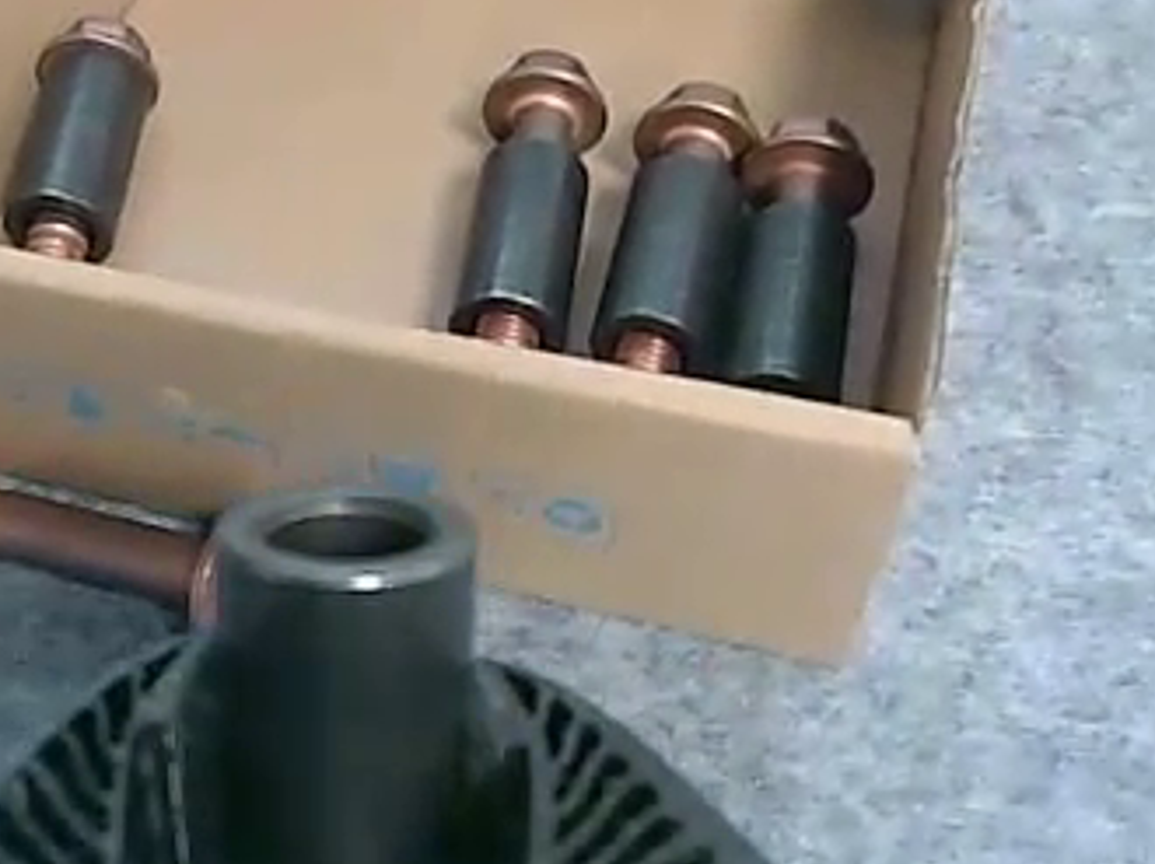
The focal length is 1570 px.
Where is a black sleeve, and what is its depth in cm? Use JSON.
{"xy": [334, 729], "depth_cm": 10.2}
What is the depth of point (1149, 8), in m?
0.29
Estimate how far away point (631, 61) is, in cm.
28.6
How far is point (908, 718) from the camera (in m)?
0.21
